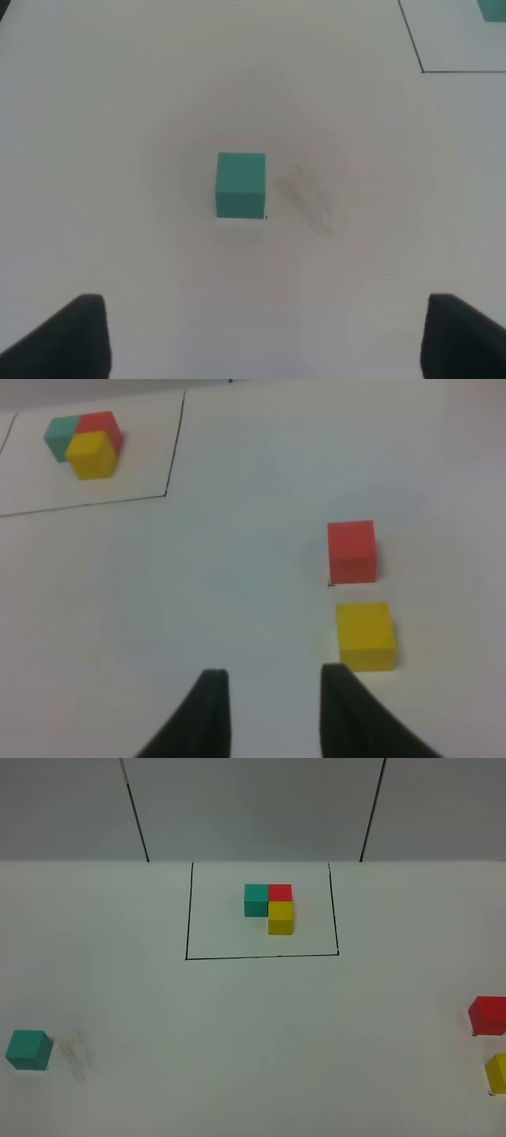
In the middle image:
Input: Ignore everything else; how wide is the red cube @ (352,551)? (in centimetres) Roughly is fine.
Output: 4 cm.
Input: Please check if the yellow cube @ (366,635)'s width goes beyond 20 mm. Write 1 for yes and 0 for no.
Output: 1
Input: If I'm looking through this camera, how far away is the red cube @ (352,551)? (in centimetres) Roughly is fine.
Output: 41 cm.
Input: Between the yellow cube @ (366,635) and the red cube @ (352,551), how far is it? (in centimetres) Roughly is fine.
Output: 8 cm.
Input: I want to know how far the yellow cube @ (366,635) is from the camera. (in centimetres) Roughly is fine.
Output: 36 cm.
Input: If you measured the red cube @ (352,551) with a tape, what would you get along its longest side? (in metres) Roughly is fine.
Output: 0.06 m.
